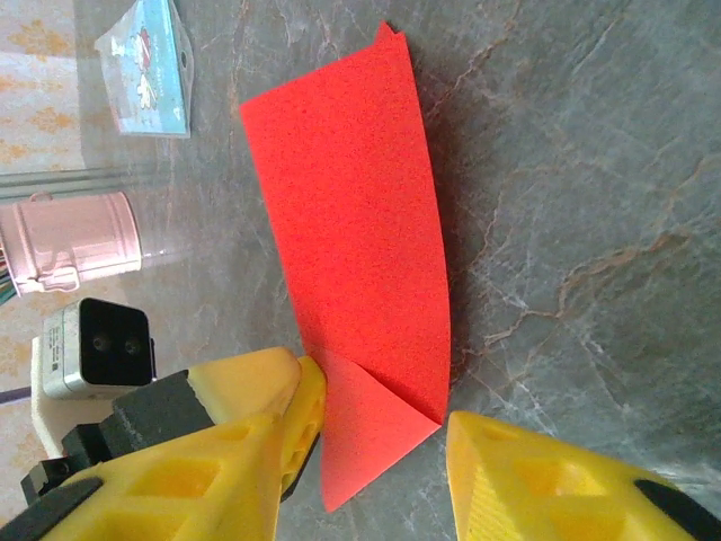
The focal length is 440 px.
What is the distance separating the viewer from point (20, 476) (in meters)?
0.56

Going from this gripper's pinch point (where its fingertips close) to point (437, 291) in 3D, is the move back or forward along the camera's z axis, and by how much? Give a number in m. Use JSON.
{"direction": "forward", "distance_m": 0.033}

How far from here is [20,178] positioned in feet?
2.27

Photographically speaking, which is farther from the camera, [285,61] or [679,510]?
[285,61]

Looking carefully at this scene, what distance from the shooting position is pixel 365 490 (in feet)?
0.63

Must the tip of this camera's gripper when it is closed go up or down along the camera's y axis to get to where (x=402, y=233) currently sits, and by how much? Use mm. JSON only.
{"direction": "up", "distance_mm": 45}

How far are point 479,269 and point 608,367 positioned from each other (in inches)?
1.48

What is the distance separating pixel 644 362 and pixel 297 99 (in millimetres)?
125

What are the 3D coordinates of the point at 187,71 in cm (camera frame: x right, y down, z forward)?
(-9.9, -10.9, 24.5)

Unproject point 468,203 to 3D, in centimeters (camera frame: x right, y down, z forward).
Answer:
(2.7, -1.6, 11.4)

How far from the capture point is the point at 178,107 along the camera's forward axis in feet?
0.86

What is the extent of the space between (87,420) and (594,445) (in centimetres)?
20.6

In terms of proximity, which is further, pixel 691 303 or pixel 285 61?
pixel 285 61

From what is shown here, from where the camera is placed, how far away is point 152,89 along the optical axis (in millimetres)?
288

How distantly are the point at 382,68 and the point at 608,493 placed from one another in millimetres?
110

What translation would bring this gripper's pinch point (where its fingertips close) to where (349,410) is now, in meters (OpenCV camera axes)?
(-0.006, 0.022, 0.081)

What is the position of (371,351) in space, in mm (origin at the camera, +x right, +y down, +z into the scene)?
(2, 29, 154)

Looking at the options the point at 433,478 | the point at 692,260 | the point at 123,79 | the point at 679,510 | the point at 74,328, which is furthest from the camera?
the point at 123,79

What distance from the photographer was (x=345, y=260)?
0.15 m

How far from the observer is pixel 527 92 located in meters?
0.09

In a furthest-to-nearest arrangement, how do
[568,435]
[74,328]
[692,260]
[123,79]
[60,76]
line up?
[60,76]
[123,79]
[74,328]
[568,435]
[692,260]

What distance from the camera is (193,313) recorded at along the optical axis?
1.184ft

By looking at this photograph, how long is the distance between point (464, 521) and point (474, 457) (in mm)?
16

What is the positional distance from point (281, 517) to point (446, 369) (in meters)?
0.23

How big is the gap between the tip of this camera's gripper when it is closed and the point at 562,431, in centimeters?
4.9

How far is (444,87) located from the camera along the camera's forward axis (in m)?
0.11

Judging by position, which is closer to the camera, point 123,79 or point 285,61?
point 285,61
